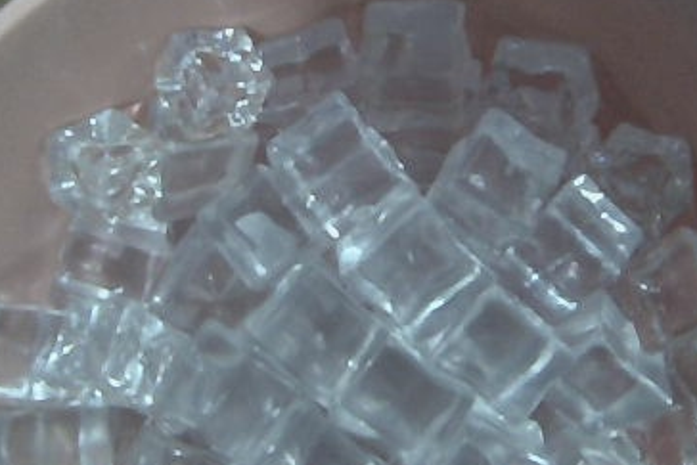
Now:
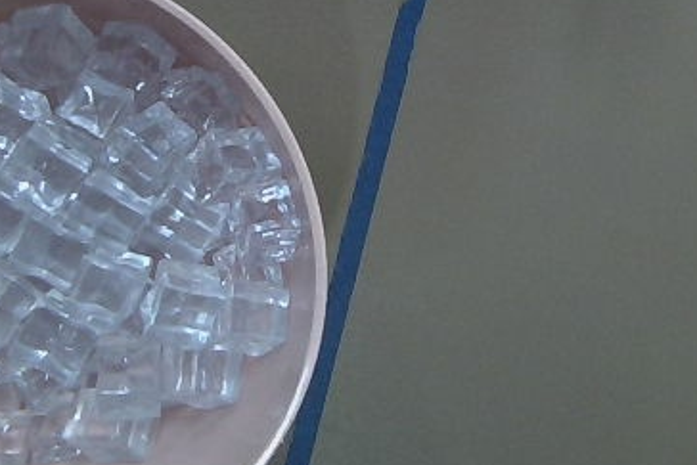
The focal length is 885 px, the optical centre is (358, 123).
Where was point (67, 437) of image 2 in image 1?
out of view
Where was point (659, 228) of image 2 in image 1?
out of view
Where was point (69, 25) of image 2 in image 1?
[462, 35]
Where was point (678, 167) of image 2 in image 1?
out of view
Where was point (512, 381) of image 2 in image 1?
out of view
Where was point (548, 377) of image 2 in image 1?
out of view
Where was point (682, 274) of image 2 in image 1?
out of view
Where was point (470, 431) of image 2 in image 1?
out of view
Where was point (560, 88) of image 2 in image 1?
out of view
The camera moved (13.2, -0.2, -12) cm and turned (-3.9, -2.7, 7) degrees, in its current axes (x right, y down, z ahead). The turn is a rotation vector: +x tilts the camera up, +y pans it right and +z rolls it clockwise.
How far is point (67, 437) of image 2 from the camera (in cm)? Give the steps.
Match in image 1: out of view, so can't triangulate
Estimated depth ≈ 32.7 cm
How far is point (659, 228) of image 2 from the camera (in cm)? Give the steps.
Match in image 1: out of view, so can't triangulate
Estimated depth ≈ 37.1 cm
